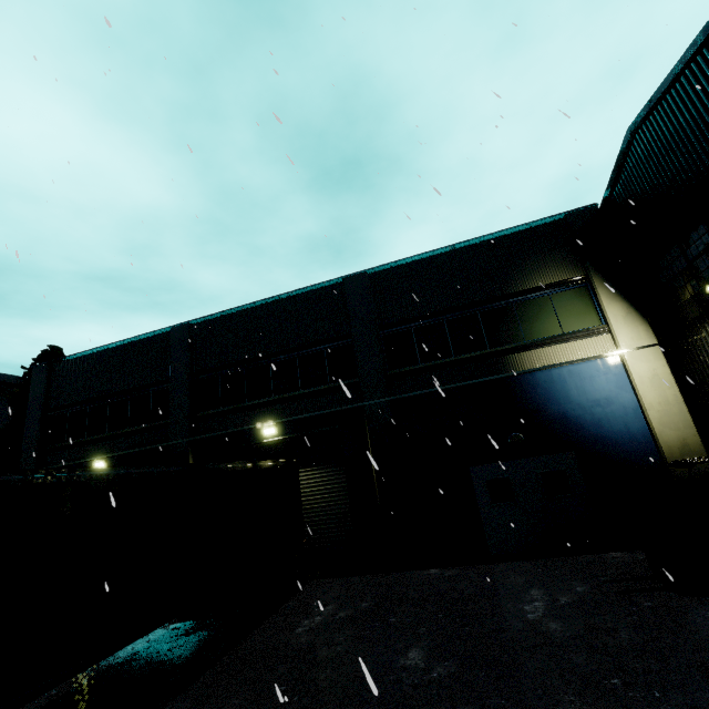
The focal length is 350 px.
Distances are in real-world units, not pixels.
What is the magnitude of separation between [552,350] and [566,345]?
17.7 inches

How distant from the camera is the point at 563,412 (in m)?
10.7

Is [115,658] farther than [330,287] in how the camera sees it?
No

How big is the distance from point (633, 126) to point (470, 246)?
5158mm

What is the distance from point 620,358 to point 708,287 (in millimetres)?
2976

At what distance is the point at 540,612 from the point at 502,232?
10.9m

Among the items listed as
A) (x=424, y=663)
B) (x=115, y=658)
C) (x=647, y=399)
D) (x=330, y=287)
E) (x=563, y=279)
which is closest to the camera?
(x=424, y=663)

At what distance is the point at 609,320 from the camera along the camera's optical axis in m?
10.8

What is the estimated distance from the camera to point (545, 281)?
38.7ft

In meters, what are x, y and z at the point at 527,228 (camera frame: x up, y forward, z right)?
(4.41, 12.44, 6.08)

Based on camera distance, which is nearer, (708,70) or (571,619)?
(571,619)

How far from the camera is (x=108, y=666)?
732cm

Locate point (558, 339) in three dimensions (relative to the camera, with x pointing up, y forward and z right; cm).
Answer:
(47, 1123, 647)

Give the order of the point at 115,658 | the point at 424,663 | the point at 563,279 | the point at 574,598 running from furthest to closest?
the point at 563,279
the point at 115,658
the point at 574,598
the point at 424,663

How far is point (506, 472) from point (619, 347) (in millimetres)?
5007

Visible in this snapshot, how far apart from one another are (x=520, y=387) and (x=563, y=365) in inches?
55.3

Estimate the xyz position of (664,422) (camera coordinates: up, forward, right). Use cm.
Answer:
(-187, 974, 851)

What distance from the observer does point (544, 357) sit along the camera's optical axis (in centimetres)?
1120

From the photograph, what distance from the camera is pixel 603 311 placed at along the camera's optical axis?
11.0 metres

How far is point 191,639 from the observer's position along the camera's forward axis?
800cm

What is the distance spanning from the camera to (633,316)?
1062 cm

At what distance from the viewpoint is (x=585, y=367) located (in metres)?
10.8
